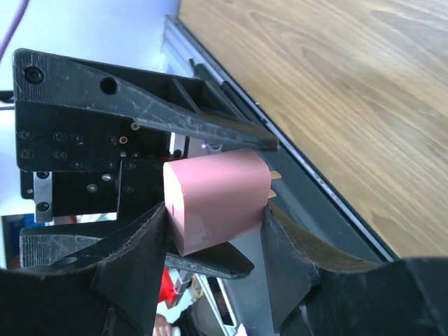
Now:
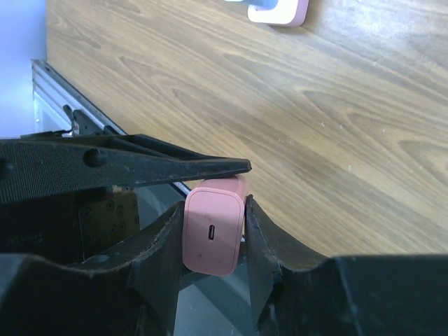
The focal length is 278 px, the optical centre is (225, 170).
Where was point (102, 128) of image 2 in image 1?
[220, 83]
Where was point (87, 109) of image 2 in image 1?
[209, 64]
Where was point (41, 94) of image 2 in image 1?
[169, 48]
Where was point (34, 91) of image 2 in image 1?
[163, 45]
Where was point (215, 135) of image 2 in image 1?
[341, 99]
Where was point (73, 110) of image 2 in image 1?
[196, 64]
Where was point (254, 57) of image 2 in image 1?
[410, 14]
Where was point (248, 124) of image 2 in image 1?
[383, 90]
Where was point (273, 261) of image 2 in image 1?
on the gripper
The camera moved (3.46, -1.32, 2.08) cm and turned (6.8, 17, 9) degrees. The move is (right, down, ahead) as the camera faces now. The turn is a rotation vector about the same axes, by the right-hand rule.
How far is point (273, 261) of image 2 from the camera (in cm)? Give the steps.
Same point in image 1: it moves with the camera, so can't triangulate
Depth by eye ≈ 6.8 cm
